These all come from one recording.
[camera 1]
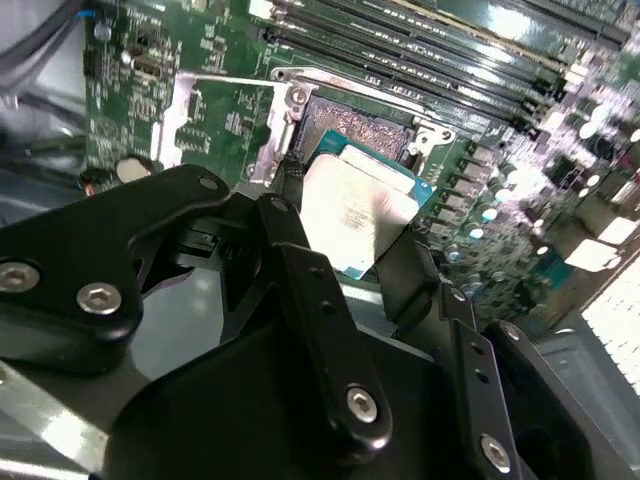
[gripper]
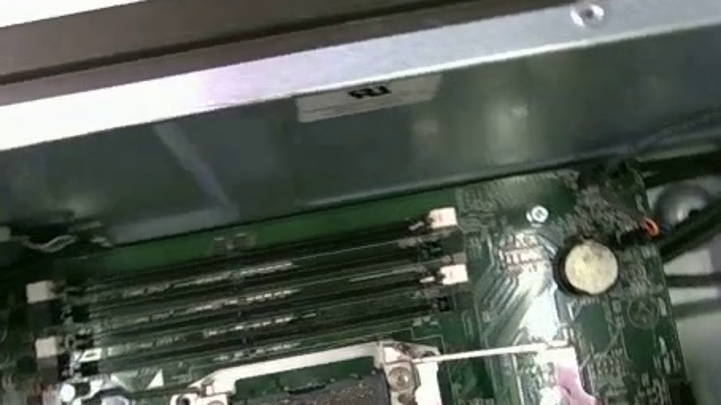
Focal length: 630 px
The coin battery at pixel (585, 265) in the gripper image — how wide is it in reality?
2.3 cm.

